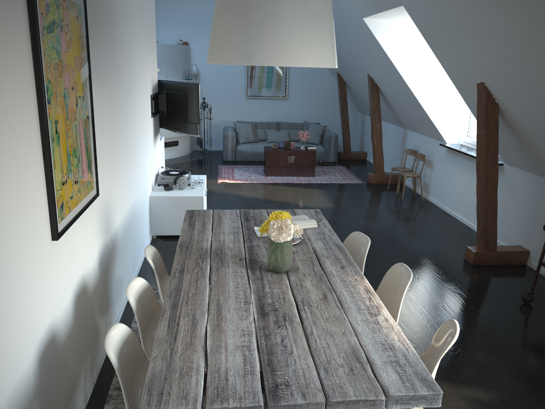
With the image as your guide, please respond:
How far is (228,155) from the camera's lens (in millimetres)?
9842

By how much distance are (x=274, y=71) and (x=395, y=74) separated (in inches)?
177

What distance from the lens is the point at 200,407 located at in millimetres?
1687

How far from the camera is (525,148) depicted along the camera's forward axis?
4.70 m

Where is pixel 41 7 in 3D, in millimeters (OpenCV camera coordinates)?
(-989, -843, 2018)

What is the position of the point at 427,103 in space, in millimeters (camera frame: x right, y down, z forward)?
(2171, -1424, 6627)

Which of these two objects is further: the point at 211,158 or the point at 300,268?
the point at 211,158

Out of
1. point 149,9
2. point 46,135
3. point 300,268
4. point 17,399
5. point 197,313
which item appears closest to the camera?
point 17,399

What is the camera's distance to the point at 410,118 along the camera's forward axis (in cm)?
762

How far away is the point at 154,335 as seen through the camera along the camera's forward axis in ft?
8.86

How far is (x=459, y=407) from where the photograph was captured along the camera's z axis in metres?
2.86

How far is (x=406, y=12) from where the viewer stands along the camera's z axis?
541 cm

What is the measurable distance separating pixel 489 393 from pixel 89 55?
10.5 ft

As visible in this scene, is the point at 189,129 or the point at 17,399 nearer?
the point at 17,399

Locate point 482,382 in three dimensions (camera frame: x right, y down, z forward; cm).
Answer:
(138, 117, 311)

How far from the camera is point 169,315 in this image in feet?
7.47

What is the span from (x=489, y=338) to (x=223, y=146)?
23.3ft

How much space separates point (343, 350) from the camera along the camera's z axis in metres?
2.04

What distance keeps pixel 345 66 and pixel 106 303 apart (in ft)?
23.2

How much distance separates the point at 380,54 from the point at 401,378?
5.62 m

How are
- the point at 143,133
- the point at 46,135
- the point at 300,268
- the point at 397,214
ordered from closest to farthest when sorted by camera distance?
1. the point at 46,135
2. the point at 300,268
3. the point at 143,133
4. the point at 397,214

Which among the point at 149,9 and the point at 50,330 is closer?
the point at 50,330

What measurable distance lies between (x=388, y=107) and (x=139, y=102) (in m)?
5.03
